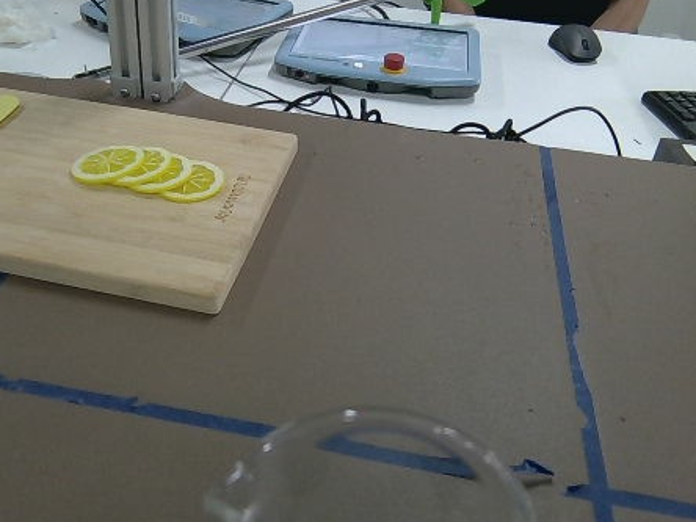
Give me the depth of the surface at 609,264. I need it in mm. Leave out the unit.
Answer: 577
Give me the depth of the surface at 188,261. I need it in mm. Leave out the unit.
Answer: 500
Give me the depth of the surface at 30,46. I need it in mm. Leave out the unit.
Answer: 1059
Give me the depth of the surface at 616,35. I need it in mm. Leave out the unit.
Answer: 1299
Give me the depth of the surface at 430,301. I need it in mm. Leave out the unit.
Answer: 520
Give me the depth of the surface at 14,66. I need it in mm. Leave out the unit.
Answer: 999
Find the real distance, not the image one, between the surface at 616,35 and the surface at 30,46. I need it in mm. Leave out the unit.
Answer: 990
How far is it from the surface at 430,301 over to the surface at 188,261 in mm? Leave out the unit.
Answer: 172
